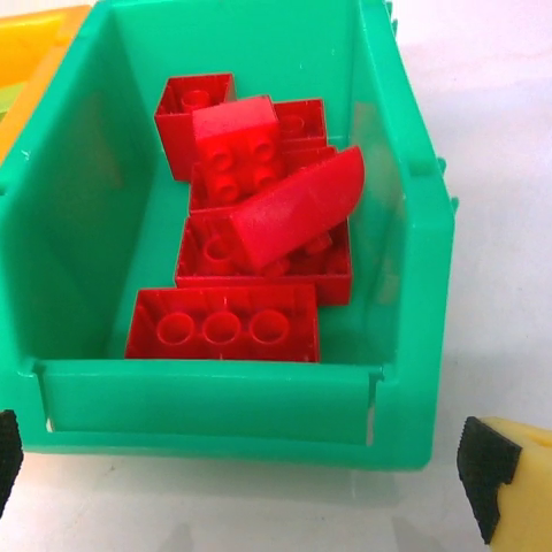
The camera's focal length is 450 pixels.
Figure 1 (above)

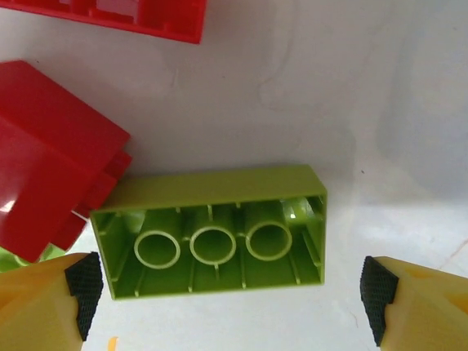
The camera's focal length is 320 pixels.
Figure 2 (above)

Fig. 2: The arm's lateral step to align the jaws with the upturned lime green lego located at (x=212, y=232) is 0.6 centimetres left.
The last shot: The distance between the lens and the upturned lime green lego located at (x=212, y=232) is 9.8 centimetres.
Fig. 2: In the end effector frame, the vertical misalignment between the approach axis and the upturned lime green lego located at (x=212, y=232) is 0.7 centimetres up.
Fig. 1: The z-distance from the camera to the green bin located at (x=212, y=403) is 12.1 centimetres.
